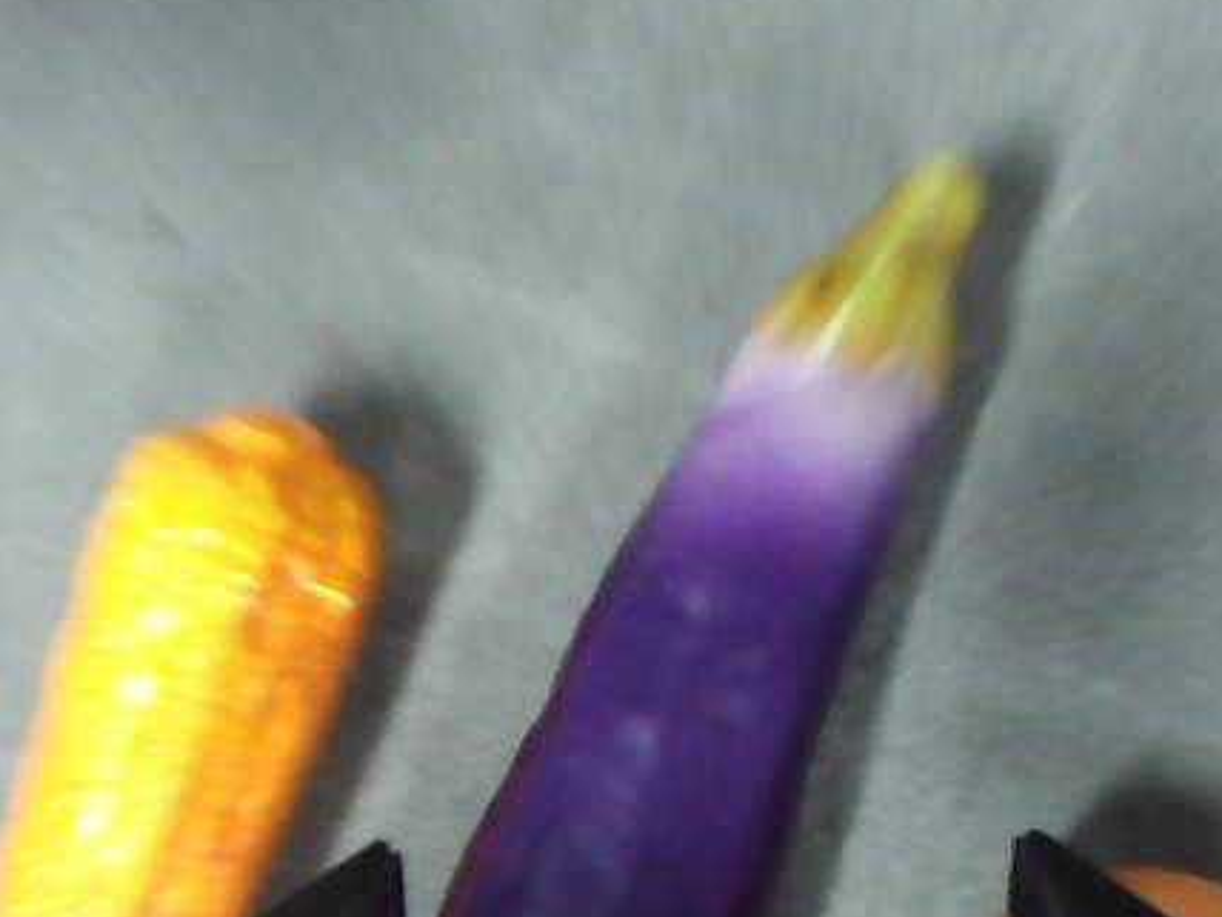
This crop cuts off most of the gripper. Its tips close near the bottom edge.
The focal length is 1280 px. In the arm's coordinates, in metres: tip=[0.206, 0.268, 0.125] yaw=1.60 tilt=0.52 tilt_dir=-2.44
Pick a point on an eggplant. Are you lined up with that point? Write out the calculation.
Eggplant: pixel (683, 721)
Spot straight below the gripper: (908, 763)
Gap right in the image ≈ -0.024 m
Gap up in the image ≈ 0.010 m
Image right, in the arm's axes = (cos(yaw), sin(yaw)) = (cos(1.60), sin(1.60)) = (-0.029, 1.000)
Image up, in the arm's axes = (-sin(yaw), cos(yaw)) = (-1.000, -0.029)
Move = gap right × image right + gap up × image up = -0.024 × (-0.029, 1.000) + 0.010 × (-1.000, -0.029) = (-0.009, -0.024) m
Goal = tip + move = (0.206, 0.268) + (-0.009, -0.024) = (0.197, 0.244) m
Length of the move = √((-0.009)² + (-0.024)²) = 0.026 m
Lined up (within 0.02 m)? 0.026 ≥ 0.02, so no
